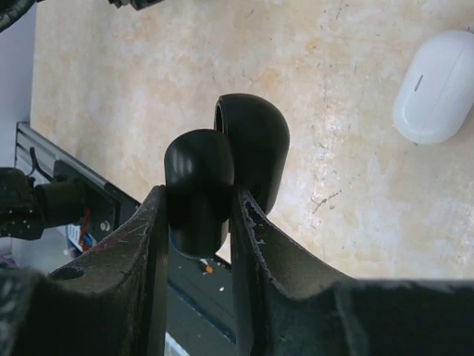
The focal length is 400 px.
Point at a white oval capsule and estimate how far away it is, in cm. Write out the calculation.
Location: (446, 75)
Opposite edges: (413, 141), (468, 31)
Size in the image = sqrt((468 - 413)^2 + (141 - 31)^2) = 123 px
Physical size ≈ 6.6 cm
Distance = focal length * physical size / size in the image = 400 * 6.6 / 123 = 21.5 cm
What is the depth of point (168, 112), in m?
0.44
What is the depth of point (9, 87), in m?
0.77
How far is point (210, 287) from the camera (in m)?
0.40
